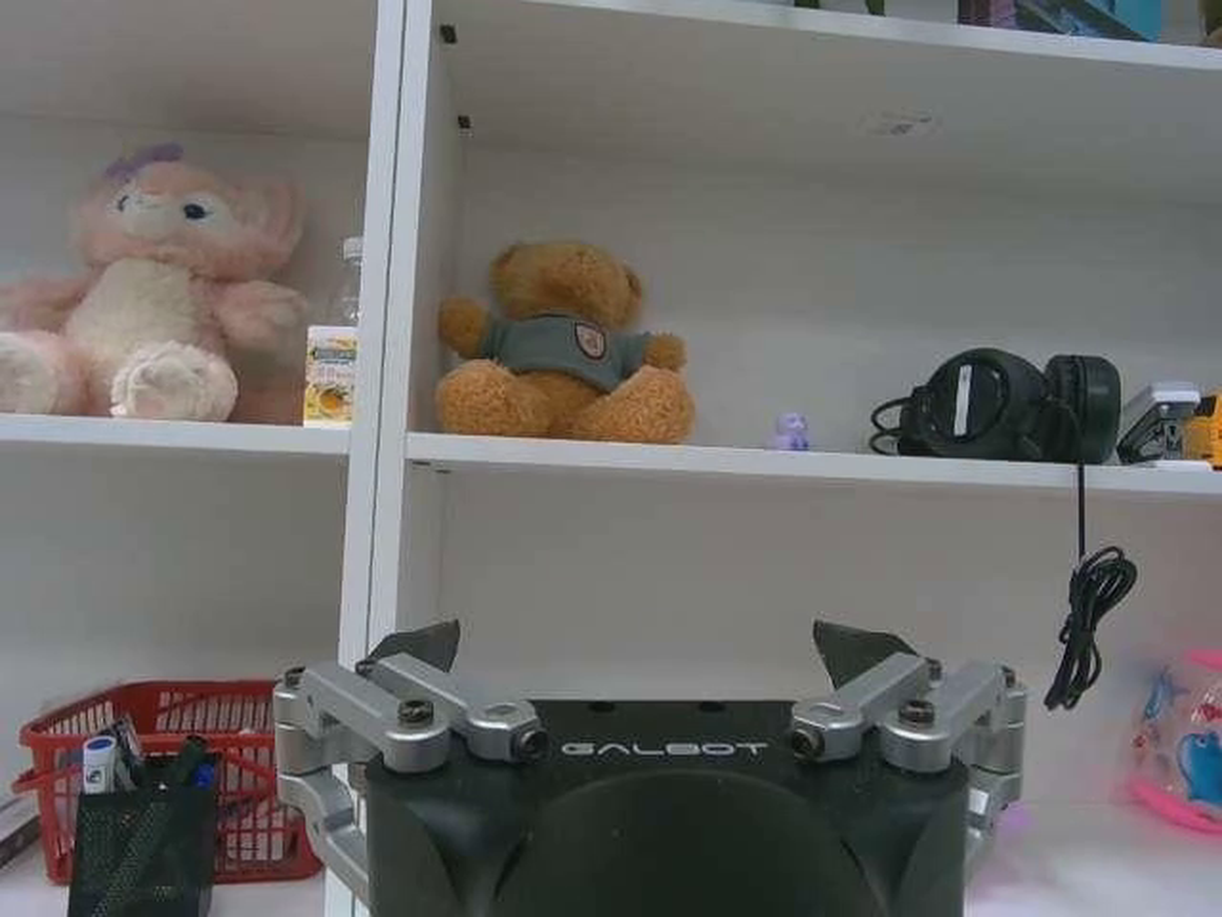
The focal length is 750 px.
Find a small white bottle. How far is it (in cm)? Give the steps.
Location: (329, 342)
Edges: (308, 330), (355, 333)
Apparent span = sqrt((355 - 308)^2 + (333 - 330)^2) = 47 px
Physical span: about 3.6 cm
Distance = focal length * physical span / apparent span = 750 * 3.6 / 47 = 57.4 cm
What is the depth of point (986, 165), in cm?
77.5
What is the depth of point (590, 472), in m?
0.596
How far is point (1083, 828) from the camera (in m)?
0.740
